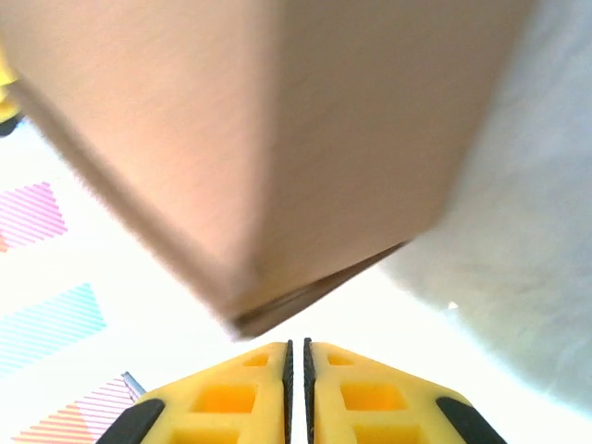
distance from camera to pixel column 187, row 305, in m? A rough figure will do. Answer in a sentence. Measured from the camera, pixel column 187, row 305 is 0.24 m away.
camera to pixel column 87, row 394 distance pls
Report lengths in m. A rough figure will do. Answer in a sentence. Pixel column 87, row 394 lies at roughly 0.60 m from the camera.
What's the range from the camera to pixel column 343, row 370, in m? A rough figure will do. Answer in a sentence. The camera sees pixel column 343, row 370 at a depth of 0.07 m.
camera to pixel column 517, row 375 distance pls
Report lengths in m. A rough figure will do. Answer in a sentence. Seen from the camera, pixel column 517, row 375 lies at a depth of 0.08 m.
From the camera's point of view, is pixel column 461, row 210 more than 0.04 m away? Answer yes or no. yes
